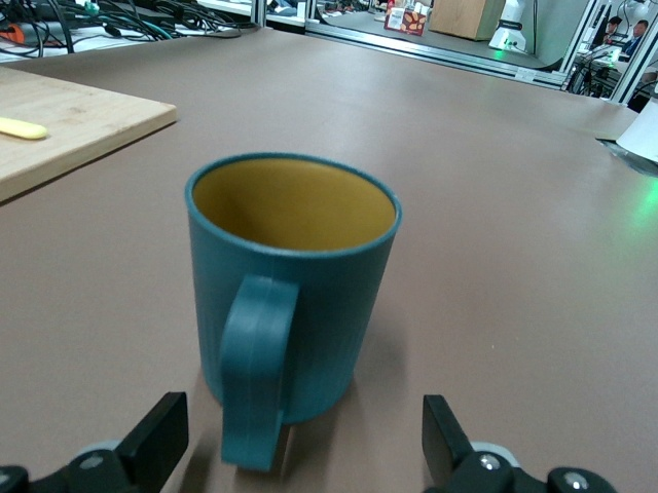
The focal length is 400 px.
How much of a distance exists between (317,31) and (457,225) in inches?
68.98

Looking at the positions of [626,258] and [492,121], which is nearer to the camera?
[626,258]

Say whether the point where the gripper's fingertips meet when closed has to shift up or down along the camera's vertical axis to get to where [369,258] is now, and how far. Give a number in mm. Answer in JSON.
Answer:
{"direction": "up", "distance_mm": 60}

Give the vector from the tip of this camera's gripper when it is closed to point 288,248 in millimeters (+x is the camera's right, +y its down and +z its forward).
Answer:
(-12, -64, 37)

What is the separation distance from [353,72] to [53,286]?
84.0 centimetres

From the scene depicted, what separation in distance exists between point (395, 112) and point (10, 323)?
23.74 inches

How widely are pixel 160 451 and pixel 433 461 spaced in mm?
89

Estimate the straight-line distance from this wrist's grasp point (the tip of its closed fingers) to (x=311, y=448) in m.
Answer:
0.020

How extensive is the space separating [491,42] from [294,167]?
2486mm

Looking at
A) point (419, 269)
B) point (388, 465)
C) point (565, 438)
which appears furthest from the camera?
point (419, 269)

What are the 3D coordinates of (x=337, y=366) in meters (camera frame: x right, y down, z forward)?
(0.002, 0.046, 0.157)

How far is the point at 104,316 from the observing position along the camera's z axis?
205 mm

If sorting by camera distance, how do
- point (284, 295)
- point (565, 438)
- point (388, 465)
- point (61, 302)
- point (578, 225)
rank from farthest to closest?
point (578, 225) → point (61, 302) → point (565, 438) → point (388, 465) → point (284, 295)

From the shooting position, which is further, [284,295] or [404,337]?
[404,337]

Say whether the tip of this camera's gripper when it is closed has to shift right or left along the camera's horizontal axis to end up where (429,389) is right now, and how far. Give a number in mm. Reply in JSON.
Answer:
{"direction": "right", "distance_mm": 59}

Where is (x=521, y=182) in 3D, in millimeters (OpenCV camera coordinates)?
(228, -83, 477)

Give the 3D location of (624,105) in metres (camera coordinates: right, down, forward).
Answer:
(0.873, -0.435, 1.179)

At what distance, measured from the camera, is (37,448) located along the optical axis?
148 millimetres

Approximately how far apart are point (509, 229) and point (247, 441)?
0.314 m

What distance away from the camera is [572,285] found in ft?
0.996

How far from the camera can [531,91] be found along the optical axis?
1.114 meters

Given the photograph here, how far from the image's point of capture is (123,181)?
326 millimetres

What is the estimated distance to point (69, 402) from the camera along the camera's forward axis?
0.165 m

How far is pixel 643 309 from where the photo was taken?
0.954 ft

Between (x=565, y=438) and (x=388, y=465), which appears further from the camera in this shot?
(x=565, y=438)

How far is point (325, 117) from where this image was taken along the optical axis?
57.1 centimetres

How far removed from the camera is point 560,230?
1.254 ft
